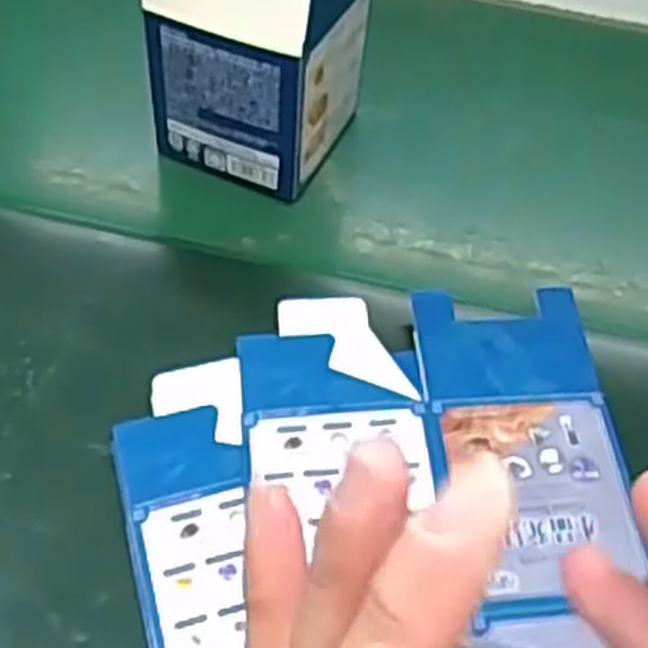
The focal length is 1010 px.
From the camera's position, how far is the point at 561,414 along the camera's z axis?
440 mm

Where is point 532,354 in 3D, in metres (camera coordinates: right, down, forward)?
(0.094, 0.013, 0.454)

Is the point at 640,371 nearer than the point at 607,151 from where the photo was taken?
Yes

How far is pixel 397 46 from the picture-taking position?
0.546 meters

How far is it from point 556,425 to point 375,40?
240 millimetres

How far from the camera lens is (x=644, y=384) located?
46.9cm

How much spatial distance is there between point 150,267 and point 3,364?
3.15 inches

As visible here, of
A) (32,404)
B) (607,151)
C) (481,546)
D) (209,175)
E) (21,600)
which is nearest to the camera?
(481,546)

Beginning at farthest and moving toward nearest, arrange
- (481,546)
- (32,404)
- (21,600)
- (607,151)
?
(607,151)
(32,404)
(21,600)
(481,546)

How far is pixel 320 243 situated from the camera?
499 mm

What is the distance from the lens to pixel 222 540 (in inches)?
15.93

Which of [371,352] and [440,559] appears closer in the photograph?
[440,559]

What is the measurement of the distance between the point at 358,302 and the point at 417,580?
32.7cm

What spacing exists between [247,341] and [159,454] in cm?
6.2

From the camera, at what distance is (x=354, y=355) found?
0.448 metres

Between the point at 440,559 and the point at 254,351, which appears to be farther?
the point at 254,351

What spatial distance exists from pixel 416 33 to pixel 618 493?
0.269 metres

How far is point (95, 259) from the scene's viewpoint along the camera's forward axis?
484mm

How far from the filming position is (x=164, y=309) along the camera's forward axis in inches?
18.30

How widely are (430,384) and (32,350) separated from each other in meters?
0.175

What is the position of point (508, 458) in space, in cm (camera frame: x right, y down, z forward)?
(7.7, 5.6, 42.7)

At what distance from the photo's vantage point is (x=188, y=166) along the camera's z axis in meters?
0.522

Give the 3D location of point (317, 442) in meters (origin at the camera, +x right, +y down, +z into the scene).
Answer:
(-0.003, 0.048, 0.425)
